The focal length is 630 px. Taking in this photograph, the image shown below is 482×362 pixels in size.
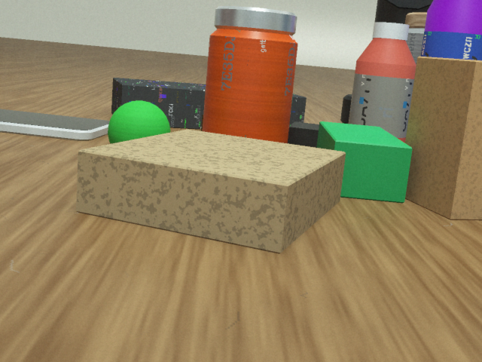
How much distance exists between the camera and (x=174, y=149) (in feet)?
0.980

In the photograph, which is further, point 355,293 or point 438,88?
point 438,88

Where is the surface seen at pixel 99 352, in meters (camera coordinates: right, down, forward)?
(-0.036, 0.043, 0.159)

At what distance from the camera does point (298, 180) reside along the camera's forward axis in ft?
0.845

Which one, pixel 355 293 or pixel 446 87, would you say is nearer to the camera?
pixel 355 293

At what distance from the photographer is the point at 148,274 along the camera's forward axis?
216 mm

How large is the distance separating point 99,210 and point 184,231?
0.137ft

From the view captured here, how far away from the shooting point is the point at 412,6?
2.263ft

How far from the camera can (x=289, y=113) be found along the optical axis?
44.7 centimetres

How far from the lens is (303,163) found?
0.965 feet

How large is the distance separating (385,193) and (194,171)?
14.5 centimetres

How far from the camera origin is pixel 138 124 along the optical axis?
0.387 meters

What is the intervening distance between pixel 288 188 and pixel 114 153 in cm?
8.1

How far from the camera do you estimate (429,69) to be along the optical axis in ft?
1.157

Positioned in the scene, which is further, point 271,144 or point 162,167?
point 271,144

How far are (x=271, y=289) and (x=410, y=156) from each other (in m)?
0.174

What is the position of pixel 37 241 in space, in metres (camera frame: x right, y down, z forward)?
(-0.077, 0.023, 0.239)
